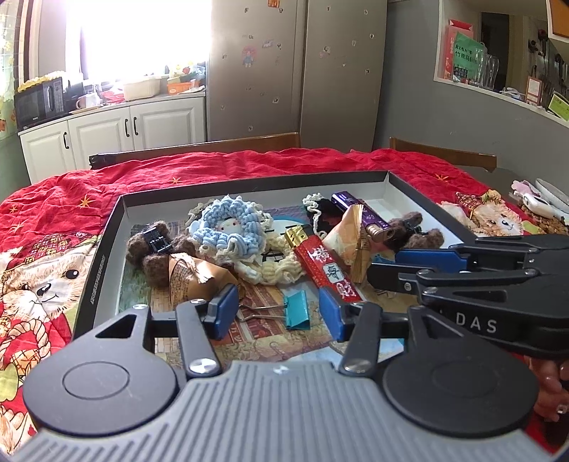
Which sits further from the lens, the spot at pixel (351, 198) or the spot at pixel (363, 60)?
spot at pixel (363, 60)

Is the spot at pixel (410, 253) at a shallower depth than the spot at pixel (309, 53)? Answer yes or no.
yes

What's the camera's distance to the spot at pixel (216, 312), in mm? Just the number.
105

